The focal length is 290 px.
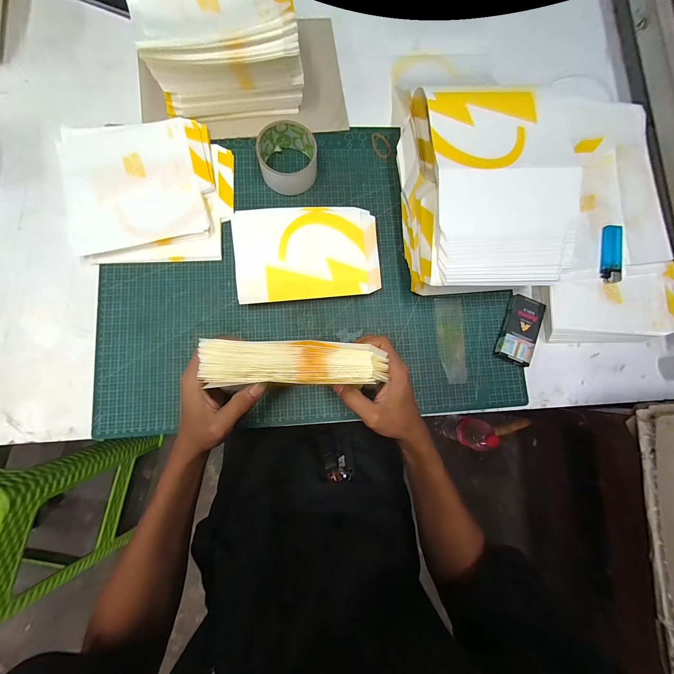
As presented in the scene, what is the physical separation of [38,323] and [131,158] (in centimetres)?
25.8

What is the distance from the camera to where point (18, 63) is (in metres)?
0.441

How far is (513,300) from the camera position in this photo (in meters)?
0.439

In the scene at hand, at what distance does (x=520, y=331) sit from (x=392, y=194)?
0.917ft

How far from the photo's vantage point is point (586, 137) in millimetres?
444

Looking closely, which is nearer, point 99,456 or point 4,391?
point 4,391

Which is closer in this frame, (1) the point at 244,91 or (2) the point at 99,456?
(1) the point at 244,91

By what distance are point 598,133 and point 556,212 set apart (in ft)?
0.739

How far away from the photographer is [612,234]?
1.401ft

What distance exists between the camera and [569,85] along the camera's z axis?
521 mm

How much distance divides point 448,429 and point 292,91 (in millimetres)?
1014

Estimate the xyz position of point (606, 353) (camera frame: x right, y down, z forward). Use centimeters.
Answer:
(41.0, 2.5, 44.6)

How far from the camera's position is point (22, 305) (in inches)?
15.41

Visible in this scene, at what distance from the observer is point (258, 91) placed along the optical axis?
1.378 ft

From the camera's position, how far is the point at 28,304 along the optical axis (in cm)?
39.2

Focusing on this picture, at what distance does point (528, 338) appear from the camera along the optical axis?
0.421 meters

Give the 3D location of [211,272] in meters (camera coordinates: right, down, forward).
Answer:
(-0.177, -0.091, 0.414)

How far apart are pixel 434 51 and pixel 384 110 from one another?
0.164 metres

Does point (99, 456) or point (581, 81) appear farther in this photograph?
point (99, 456)

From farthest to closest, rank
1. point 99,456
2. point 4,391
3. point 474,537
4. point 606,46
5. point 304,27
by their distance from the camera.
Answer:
1. point 99,456
2. point 606,46
3. point 304,27
4. point 4,391
5. point 474,537

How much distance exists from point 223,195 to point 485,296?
0.417 m

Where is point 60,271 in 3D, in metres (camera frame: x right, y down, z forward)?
(-0.376, -0.089, 0.398)

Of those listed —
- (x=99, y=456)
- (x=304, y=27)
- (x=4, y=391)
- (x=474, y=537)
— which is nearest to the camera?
(x=474, y=537)
